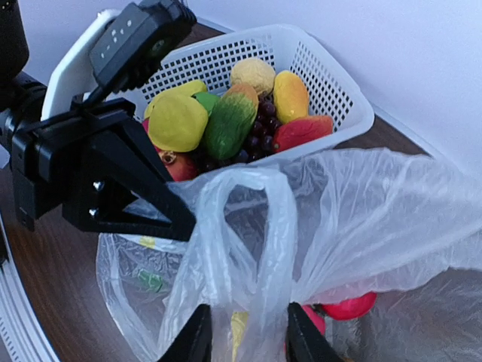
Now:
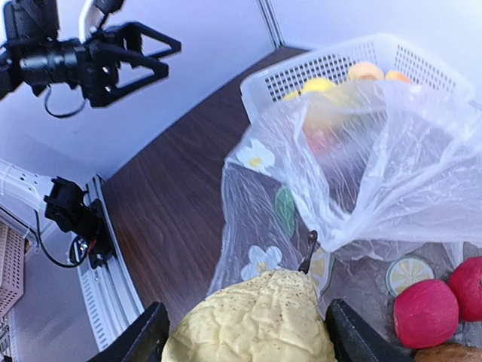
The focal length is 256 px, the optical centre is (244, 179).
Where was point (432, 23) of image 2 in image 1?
[348, 21]
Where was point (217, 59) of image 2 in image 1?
hidden
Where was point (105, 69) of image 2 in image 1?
moved
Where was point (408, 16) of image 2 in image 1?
[321, 8]
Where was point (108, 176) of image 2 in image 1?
[1, 167]
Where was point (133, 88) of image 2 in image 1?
moved
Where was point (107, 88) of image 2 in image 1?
moved
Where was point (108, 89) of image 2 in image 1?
moved
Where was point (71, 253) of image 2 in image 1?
out of view
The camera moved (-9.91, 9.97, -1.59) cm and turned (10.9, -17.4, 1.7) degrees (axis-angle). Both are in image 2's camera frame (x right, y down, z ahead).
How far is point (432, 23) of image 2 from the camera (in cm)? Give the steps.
Match in image 1: (348, 21)
Lens distortion: too large to triangulate
Estimated depth ≈ 34.6 cm
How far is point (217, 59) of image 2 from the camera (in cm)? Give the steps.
Match in image 1: hidden, so can't triangulate
Estimated depth ≈ 71.1 cm
